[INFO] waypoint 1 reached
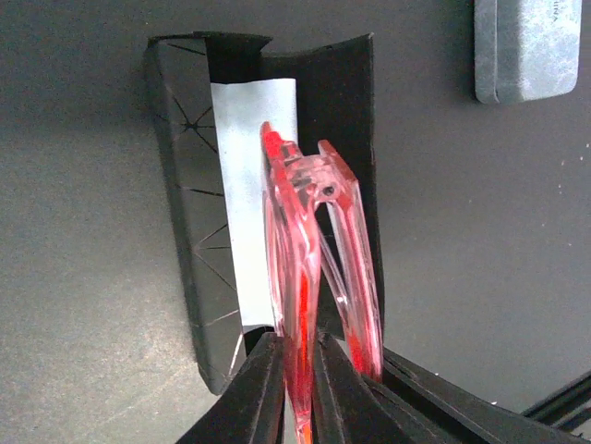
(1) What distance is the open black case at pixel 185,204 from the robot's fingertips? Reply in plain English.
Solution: 3.4 inches from the fingertips.
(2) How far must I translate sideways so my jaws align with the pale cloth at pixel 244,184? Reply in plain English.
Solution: 1.2 inches left.
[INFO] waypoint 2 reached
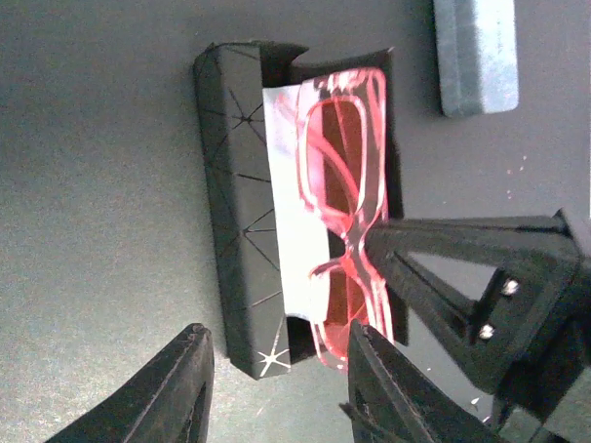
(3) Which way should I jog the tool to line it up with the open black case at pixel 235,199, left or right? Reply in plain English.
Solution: For the open black case at pixel 235,199, it's left.
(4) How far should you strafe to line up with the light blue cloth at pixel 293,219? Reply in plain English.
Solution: My estimate is 0.2 inches right.
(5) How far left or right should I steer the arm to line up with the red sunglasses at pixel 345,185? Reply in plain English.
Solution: Maybe 1.1 inches right.
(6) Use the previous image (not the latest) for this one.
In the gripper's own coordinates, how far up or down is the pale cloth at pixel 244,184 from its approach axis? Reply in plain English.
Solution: 0.3 inches up relative to the gripper axis.
